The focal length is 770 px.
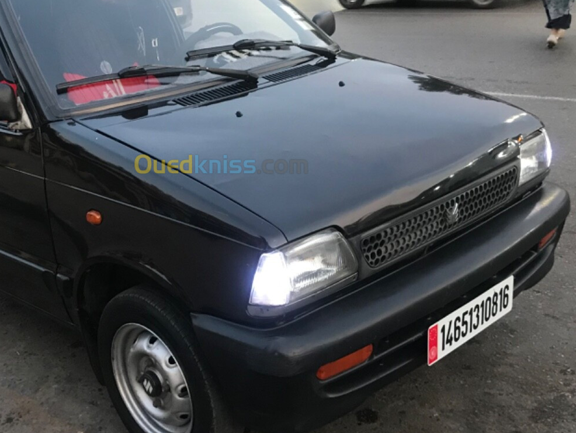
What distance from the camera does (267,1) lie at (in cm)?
397

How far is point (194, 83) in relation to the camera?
3.17m

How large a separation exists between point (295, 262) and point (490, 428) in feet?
3.75

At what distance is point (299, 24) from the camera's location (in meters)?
3.95

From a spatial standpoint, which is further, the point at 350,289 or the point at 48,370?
the point at 48,370

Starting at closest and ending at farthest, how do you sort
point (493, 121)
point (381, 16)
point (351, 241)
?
1. point (351, 241)
2. point (493, 121)
3. point (381, 16)

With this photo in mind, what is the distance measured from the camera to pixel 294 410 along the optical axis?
7.82 feet

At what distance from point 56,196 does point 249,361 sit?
104 cm

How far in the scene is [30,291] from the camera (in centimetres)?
320

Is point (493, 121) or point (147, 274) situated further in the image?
point (493, 121)

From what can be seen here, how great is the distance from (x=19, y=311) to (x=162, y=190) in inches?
81.7

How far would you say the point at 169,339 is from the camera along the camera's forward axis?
2.53m

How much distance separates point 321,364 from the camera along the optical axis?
2.32m

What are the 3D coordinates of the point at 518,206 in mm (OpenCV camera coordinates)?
(900, -44, 3134)

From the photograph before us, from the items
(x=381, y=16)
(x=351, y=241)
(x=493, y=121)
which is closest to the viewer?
(x=351, y=241)

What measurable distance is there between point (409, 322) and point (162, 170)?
92 cm

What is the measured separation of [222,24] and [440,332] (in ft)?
5.99

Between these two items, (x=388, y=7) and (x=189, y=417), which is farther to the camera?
(x=388, y=7)

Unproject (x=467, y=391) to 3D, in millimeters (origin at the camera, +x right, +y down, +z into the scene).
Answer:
(702, 686, 3190)

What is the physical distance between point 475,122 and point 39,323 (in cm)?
241

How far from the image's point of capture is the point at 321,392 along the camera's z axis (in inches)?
94.3

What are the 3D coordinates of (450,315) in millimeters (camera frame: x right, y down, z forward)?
(539, 329, 2680)

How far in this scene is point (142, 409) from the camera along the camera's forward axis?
2899 millimetres
